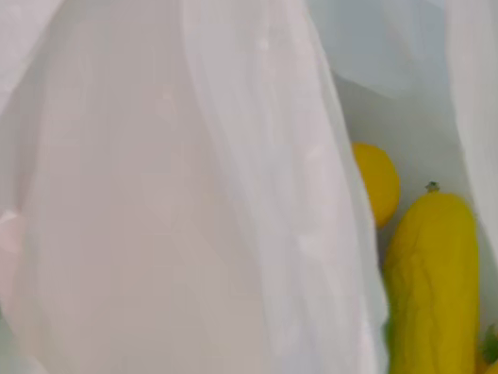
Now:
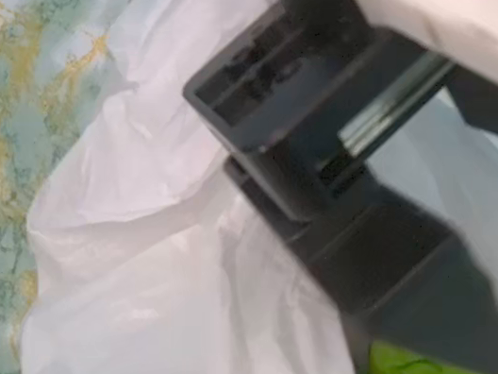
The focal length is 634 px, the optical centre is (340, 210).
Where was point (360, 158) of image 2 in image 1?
moved
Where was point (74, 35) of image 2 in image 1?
out of view
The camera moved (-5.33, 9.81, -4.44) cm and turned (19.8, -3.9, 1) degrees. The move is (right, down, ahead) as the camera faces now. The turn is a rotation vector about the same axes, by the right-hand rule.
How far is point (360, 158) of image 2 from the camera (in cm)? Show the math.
Same point in image 1: it moved, so can't triangulate
Estimated depth: about 11.2 cm
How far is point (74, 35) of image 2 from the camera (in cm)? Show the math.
Same point in image 1: out of view, so can't triangulate
Estimated depth: about 36.4 cm
